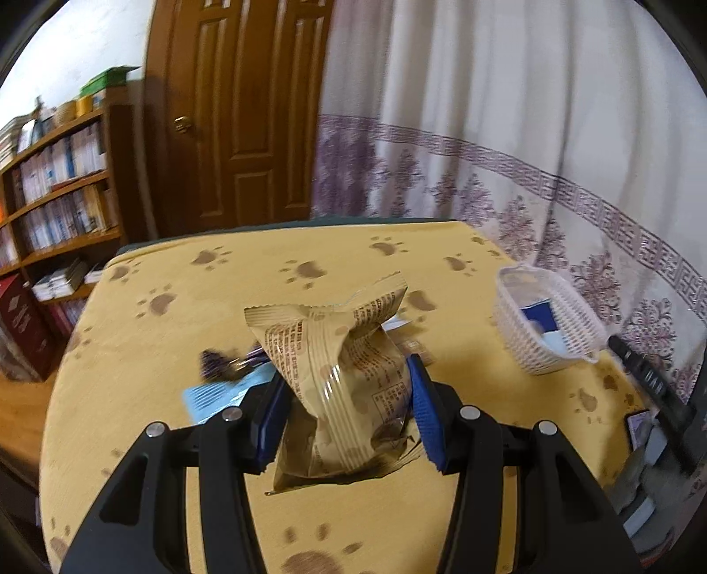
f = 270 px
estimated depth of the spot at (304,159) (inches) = 45
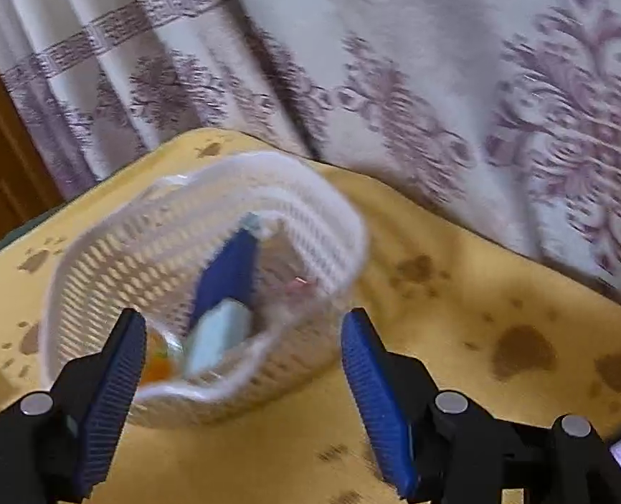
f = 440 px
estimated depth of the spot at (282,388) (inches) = 8
